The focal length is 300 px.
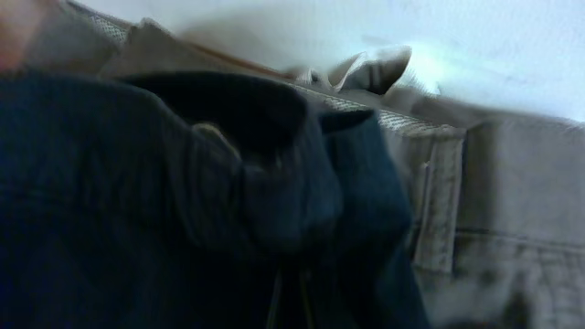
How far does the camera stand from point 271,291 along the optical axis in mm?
71
